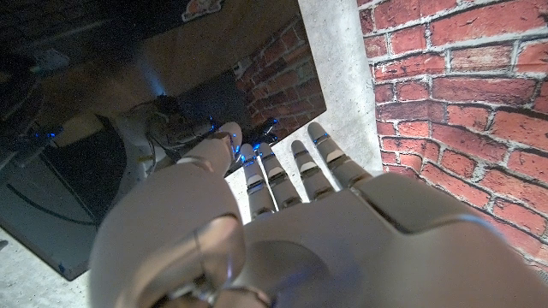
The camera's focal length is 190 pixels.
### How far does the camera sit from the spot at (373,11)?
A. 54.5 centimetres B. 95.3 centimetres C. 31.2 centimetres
A

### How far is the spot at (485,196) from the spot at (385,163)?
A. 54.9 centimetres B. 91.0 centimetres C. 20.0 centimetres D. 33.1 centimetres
D

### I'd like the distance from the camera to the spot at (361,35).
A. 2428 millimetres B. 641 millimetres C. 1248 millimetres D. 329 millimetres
B

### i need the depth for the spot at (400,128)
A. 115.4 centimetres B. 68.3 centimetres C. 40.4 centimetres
B

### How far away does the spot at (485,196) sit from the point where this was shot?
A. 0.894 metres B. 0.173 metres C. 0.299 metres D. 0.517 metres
D

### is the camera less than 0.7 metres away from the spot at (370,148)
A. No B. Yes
A

